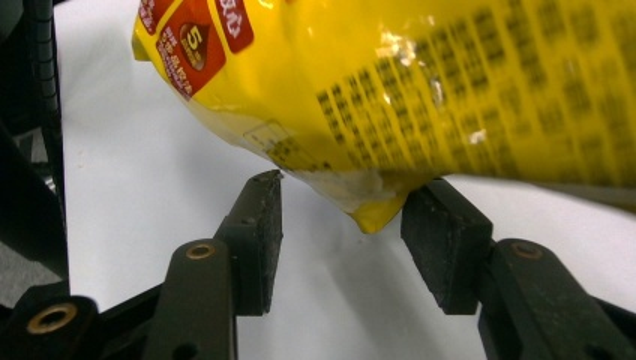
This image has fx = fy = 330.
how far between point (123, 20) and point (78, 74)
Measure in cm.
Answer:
approximately 6.0cm
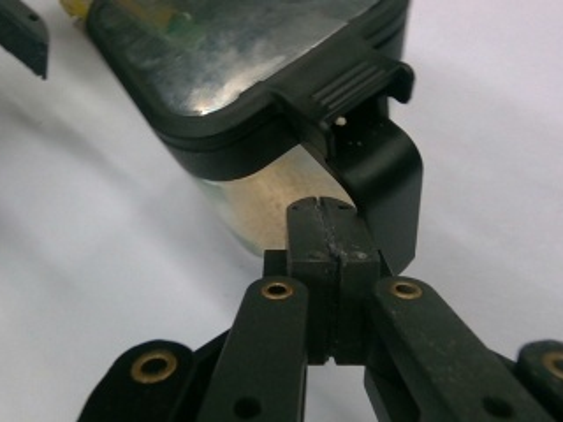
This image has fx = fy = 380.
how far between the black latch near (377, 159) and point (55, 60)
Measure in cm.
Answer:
approximately 25.7cm
